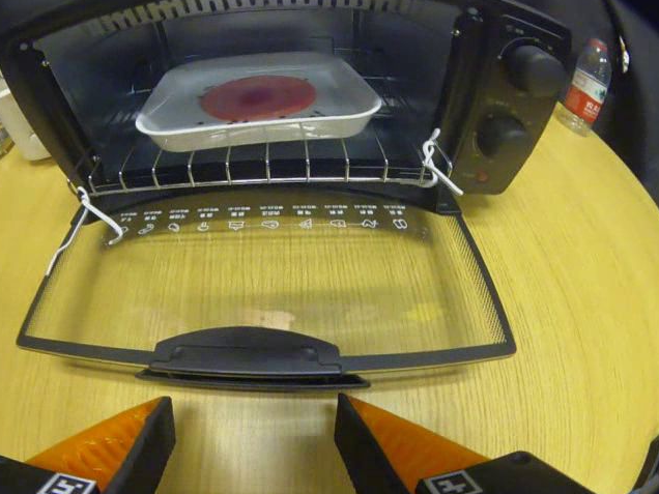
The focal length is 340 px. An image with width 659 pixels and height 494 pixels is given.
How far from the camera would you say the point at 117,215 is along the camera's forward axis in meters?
0.22

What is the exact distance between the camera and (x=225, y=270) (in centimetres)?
19.9

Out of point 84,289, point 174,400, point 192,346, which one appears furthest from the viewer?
point 84,289

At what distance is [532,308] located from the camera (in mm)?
207

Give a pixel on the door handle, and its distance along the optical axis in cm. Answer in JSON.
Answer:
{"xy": [252, 352], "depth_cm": 13.0}

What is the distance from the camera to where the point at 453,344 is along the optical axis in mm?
186

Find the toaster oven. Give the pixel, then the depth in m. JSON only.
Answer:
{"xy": [271, 85], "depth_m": 0.205}

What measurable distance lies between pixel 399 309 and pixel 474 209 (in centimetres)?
12.2

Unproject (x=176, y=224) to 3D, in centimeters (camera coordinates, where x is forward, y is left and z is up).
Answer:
(21.6, 10.4, 2.0)

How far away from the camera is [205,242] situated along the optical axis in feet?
0.69

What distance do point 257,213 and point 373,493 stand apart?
0.20 meters

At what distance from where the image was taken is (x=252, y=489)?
12.7 centimetres

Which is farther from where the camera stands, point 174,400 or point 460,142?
point 460,142

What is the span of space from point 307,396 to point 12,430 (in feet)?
0.66

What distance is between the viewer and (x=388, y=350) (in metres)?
0.18

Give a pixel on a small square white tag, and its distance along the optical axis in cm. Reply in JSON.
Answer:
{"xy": [65, 487], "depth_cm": 4.3}

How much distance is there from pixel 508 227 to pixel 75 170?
0.32 metres

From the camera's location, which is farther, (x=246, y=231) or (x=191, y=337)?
(x=246, y=231)

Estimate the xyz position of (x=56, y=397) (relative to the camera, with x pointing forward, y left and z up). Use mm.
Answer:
(137, 163, -105)

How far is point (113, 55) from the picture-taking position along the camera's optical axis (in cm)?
19.3
